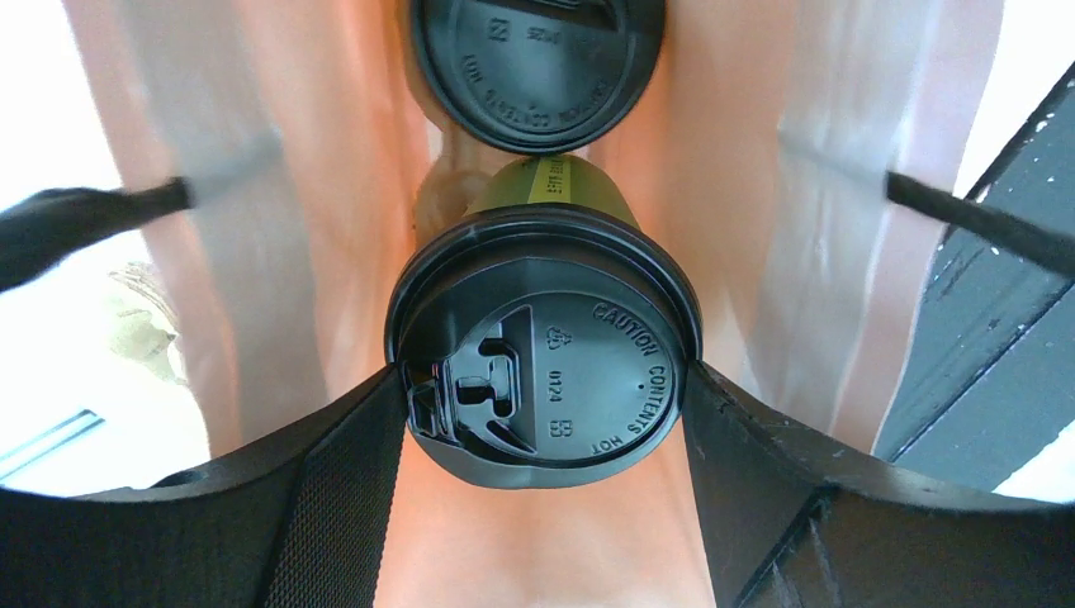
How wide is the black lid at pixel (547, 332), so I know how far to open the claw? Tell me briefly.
Around 8.1 cm across.
